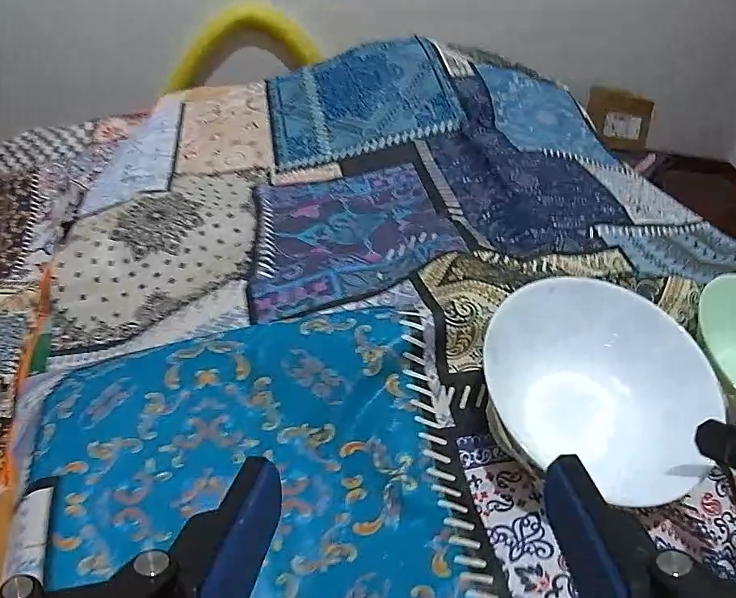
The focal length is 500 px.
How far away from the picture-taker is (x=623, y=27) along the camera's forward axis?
1.404 m

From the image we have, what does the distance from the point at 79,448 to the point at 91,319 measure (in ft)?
0.773

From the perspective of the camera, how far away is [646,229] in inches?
19.33

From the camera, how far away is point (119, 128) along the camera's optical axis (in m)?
0.761

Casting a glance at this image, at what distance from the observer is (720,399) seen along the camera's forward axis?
226mm

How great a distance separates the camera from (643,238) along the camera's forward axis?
476 mm

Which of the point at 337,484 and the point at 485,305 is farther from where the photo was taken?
the point at 485,305

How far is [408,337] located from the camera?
0.928ft

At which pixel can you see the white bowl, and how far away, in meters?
(600, 391), 0.281 meters

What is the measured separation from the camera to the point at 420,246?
392 mm

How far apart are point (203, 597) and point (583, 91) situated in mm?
1905

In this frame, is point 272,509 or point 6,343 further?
point 6,343

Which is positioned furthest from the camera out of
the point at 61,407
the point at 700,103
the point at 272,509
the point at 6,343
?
the point at 700,103

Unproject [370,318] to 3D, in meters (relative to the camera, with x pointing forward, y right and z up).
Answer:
(0.295, 0.001, -0.012)

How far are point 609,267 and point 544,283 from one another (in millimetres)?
204

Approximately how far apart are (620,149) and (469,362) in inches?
55.99

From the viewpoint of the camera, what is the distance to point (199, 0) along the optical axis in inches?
46.21

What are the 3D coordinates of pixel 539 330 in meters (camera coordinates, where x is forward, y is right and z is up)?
(0.276, 0.099, -0.018)
